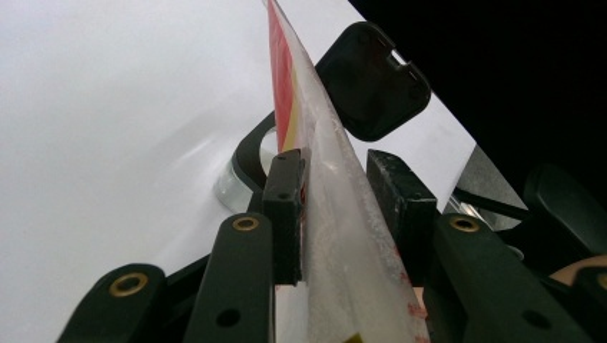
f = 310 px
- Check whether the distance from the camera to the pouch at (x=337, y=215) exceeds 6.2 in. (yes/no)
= No
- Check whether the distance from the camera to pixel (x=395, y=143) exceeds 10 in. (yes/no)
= Yes
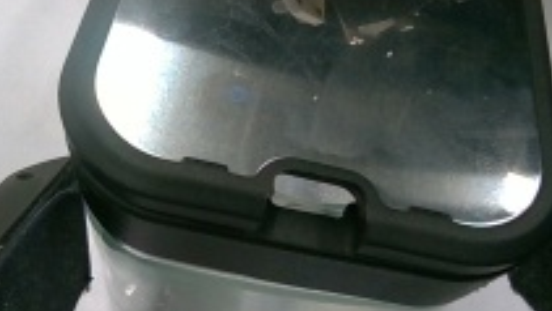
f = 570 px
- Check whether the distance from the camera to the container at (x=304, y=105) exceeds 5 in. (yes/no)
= No
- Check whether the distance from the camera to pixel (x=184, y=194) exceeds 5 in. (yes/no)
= No
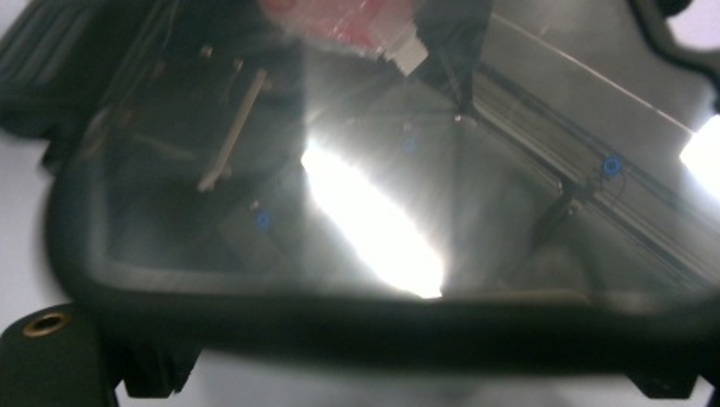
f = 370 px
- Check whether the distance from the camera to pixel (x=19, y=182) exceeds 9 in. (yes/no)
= No
